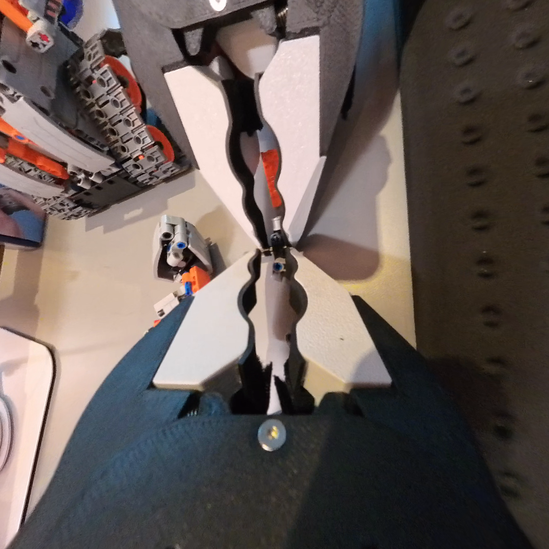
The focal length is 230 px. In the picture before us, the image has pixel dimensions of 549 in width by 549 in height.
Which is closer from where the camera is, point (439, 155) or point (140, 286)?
point (439, 155)

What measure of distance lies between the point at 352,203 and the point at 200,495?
0.502 ft

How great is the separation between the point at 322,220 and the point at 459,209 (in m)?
0.072

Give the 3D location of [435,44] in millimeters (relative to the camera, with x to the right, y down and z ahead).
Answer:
(87, -124, 124)

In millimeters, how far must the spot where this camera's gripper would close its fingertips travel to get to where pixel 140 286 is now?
142

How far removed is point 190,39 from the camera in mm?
89

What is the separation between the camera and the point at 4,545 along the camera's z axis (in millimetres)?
233

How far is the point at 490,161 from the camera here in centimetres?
10.8

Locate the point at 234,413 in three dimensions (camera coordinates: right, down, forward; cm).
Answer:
(-2.8, 9.6, 16.0)

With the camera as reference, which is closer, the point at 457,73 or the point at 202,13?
the point at 202,13

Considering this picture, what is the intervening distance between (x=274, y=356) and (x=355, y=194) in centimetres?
12.1

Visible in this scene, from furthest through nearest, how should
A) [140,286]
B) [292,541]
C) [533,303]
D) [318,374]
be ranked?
[140,286] > [533,303] > [318,374] > [292,541]

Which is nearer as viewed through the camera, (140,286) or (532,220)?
(532,220)

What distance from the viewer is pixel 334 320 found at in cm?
8.3

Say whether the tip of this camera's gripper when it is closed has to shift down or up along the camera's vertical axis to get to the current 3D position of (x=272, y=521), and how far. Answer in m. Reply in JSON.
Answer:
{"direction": "down", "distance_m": 0.057}

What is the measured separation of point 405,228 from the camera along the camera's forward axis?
5.38 inches

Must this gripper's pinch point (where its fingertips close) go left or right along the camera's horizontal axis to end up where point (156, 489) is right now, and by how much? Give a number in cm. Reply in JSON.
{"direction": "left", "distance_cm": 2.2}

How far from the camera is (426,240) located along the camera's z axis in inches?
4.70

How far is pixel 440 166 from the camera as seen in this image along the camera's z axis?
0.385 feet

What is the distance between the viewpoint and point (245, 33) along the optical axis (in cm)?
9.5

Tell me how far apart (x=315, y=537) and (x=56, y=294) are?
0.343 m

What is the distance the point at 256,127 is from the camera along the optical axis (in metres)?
0.128

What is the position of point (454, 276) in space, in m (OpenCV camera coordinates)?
(0.086, 0.001, 0.109)

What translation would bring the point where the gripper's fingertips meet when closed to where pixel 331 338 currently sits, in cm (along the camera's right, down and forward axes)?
(1.9, 3.6, -7.6)

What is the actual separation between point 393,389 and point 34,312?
0.385m

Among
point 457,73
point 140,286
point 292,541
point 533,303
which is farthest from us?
point 140,286

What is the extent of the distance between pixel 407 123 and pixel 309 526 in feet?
0.573
